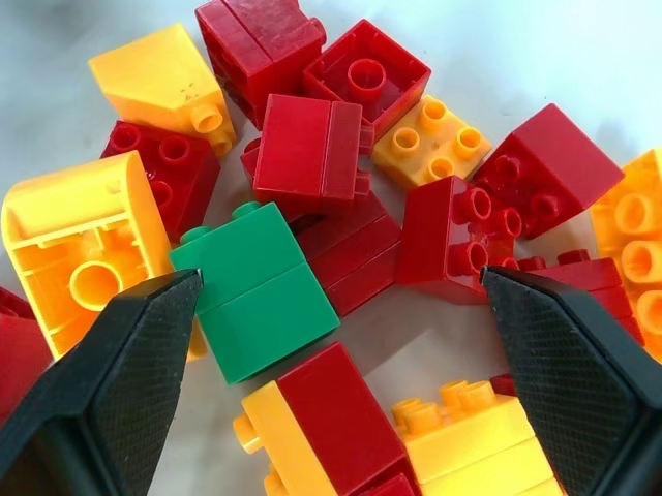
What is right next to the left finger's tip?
Green and yellow toy bricks
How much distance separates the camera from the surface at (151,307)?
0.073 metres
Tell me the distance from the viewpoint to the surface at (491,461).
0.098 metres
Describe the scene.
Many plastic toy building bricks are scattered on a pale surface, some of them stuck together. Most are red or yellow, with green ones near the middle. Two dark, ridged gripper fingers reach in from the lower corners.
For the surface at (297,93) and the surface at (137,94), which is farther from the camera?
The surface at (297,93)
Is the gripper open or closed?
Open
